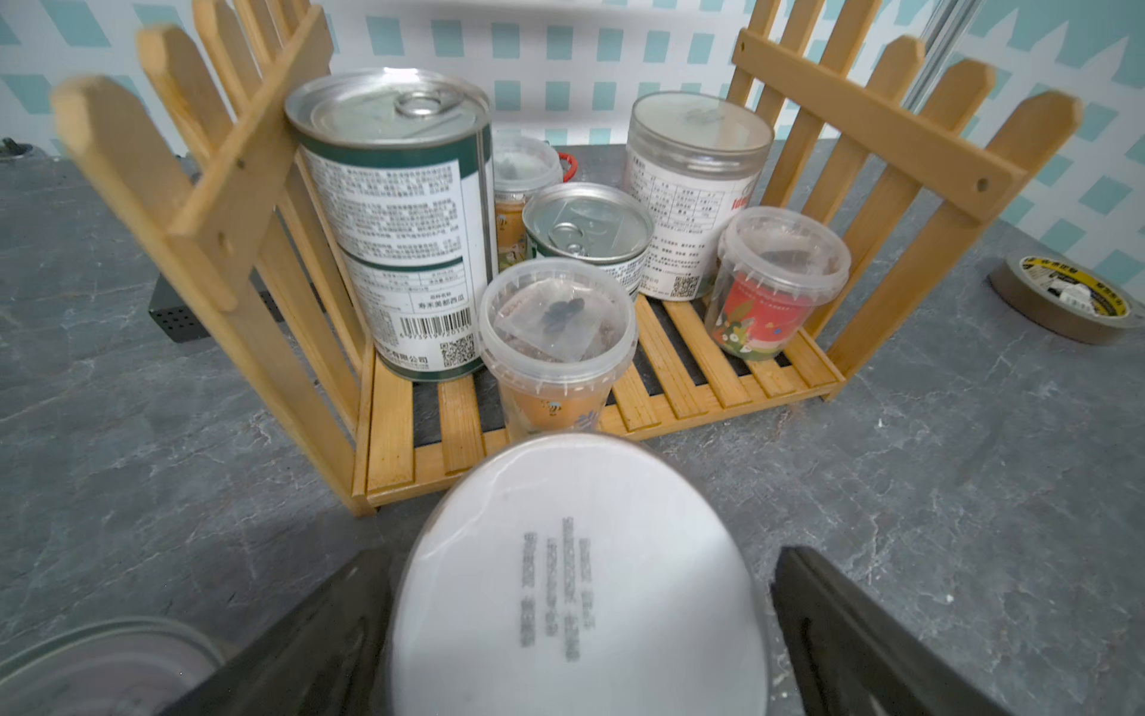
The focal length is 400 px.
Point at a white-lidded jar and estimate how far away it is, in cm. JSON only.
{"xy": [693, 187], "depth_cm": 22.2}
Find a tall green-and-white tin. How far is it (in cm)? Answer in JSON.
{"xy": [396, 235], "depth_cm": 15.2}
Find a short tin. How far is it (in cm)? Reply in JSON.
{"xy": [588, 227], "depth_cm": 22.5}
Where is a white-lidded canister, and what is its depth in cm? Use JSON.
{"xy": [571, 632], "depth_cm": 8.7}
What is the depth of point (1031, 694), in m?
0.174
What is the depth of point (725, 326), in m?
0.247
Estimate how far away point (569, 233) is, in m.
0.219
